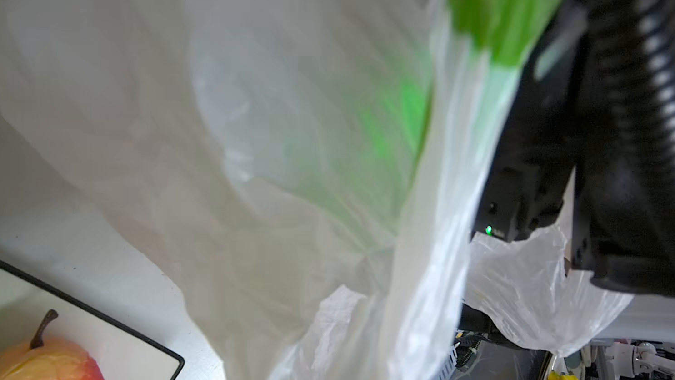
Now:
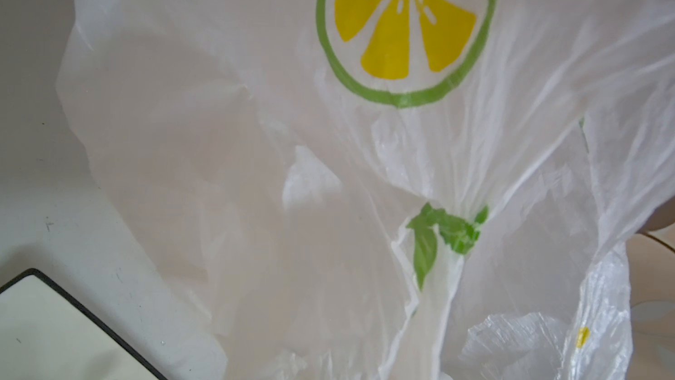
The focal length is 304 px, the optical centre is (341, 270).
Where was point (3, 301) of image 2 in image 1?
out of view
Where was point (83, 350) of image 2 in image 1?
out of view
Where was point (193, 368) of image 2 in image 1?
[74, 263]
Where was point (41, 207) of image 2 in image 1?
out of view
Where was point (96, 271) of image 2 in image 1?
out of view
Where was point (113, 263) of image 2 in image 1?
out of view
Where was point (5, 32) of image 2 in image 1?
out of view
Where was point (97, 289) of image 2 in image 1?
out of view
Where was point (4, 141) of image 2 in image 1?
out of view
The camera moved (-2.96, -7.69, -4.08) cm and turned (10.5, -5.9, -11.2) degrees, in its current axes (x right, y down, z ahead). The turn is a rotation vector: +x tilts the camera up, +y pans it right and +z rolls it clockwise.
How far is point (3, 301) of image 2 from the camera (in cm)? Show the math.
In image 1: out of view, so can't triangulate
Depth by eye ≈ 19.4 cm
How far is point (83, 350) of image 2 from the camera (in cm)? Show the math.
In image 1: out of view, so can't triangulate
Depth by eye ≈ 21.5 cm
